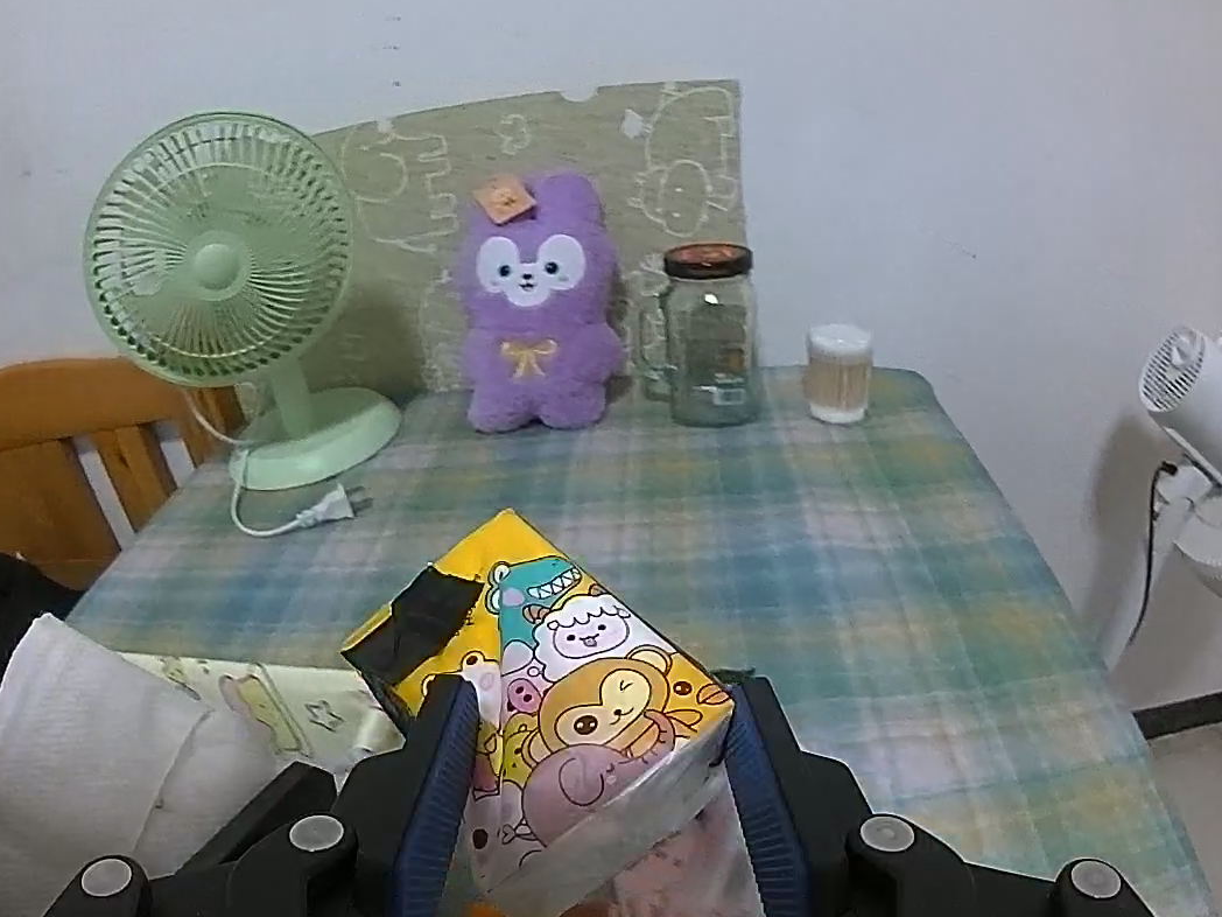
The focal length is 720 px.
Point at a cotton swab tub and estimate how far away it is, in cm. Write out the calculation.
Position in the image: (840, 371)
Edge pixels: (836, 424), (840, 323)
Apparent size = sqrt((840 - 836)**2 + (424 - 323)**2) = 101 px
Physical size ~ 8.3 cm
Depth = focal length * physical size / apparent size = 720 * 8.3 / 101 = 59.2 cm
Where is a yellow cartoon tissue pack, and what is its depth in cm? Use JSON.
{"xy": [571, 681], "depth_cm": 12.0}
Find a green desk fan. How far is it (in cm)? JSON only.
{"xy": [220, 273], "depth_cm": 43.9}
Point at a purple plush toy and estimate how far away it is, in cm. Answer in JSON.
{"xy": [536, 295], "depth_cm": 56.5}
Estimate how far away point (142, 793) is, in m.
0.100
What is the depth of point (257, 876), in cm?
6.8
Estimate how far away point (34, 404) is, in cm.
71.5
